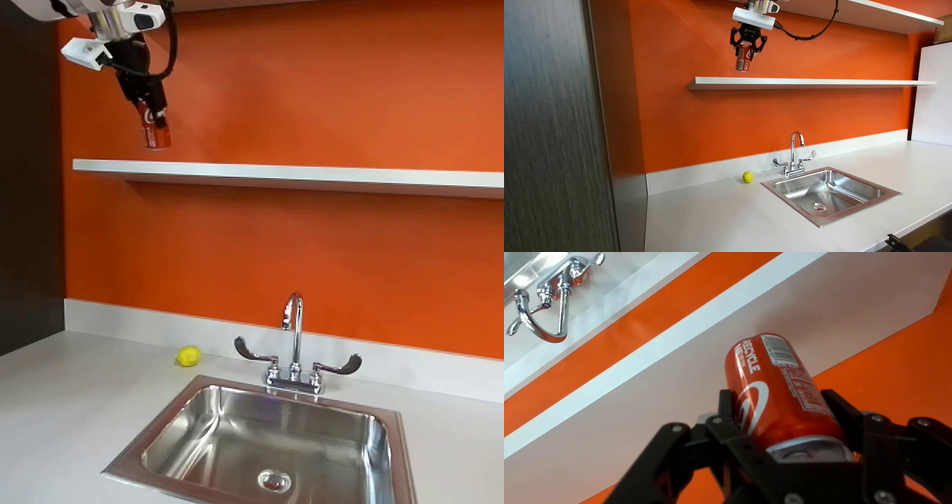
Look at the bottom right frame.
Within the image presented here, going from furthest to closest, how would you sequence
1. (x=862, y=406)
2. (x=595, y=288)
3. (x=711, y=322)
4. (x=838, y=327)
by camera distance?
(x=595, y=288), (x=862, y=406), (x=838, y=327), (x=711, y=322)

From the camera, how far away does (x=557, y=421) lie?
9.67 inches

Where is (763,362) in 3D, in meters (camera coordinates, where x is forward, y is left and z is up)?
(0.157, -0.020, 0.008)

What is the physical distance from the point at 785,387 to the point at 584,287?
0.71 metres

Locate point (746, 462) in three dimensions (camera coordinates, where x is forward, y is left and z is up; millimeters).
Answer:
(85, -5, -29)

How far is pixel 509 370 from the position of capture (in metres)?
0.77

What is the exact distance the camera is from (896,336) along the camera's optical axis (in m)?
0.33

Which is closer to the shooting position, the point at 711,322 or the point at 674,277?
the point at 711,322

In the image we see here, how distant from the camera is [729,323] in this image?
21.3 centimetres

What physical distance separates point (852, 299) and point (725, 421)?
195 mm

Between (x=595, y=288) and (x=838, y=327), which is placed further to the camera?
(x=595, y=288)

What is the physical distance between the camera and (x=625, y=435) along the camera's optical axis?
0.30 metres

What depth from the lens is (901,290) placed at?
261mm

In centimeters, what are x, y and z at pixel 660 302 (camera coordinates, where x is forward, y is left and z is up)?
(61.2, 16.9, 17.4)

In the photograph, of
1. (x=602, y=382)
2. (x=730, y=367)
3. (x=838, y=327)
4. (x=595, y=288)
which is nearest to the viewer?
(x=730, y=367)

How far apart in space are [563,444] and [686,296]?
0.41 m

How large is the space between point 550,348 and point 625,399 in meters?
0.62

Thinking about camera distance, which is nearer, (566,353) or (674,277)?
(674,277)

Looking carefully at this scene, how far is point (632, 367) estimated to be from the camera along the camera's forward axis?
22.9cm

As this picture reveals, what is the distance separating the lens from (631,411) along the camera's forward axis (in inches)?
10.41

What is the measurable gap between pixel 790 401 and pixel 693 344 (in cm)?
11.5

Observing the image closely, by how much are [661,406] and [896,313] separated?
0.28m

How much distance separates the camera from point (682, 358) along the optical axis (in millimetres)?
227
